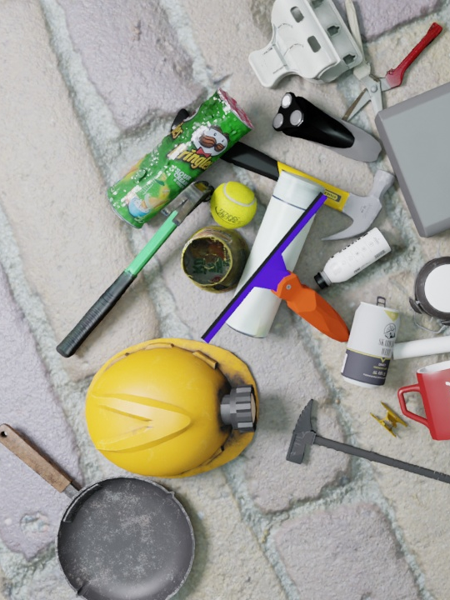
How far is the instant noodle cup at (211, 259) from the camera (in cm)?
106.1
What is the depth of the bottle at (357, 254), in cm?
108.9
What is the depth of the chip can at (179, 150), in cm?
105.9
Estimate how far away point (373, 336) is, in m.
1.049
